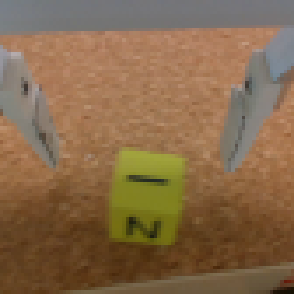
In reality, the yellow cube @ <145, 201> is 3.2 centimeters wide.
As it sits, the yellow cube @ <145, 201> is 3.6 centimeters tall.
